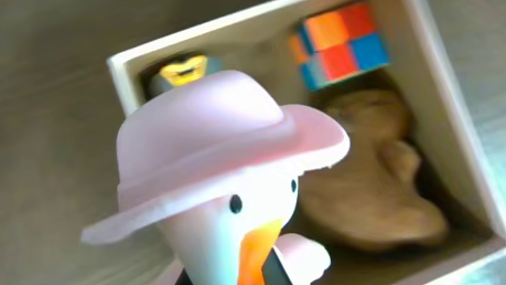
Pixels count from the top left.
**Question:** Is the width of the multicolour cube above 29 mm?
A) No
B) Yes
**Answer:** B

